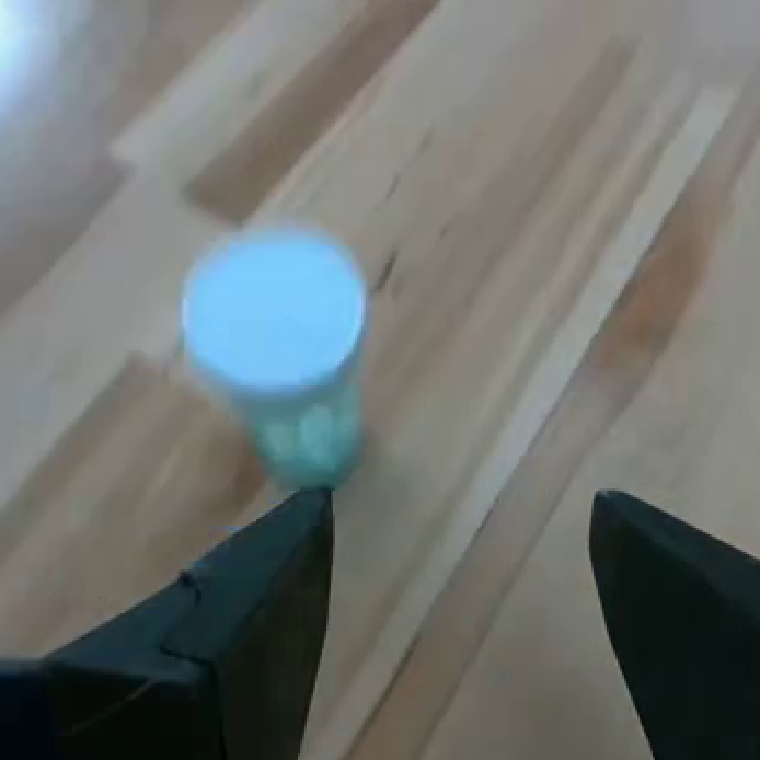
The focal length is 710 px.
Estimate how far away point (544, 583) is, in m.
0.148
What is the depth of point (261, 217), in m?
0.176
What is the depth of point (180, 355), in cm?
16.2
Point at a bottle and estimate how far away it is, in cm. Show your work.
Pixel: (277, 288)
Endpoints: (186, 352), (355, 360)
Apparent span = √((355 - 186)² + (360 - 352)²) = 169 px
True span ≈ 2.3 cm
Depth = focal length × true span / apparent span = 710 × 2.3 / 169 = 9.7 cm
